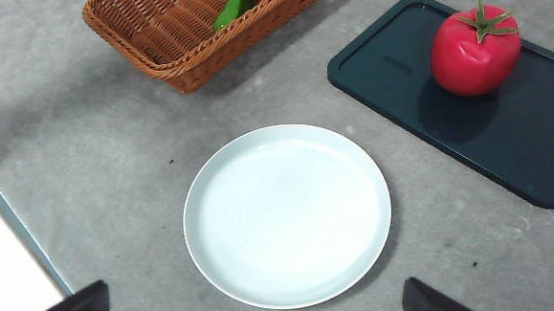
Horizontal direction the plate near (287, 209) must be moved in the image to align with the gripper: left.
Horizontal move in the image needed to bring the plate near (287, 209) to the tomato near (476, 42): right.
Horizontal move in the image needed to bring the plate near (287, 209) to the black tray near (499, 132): right.
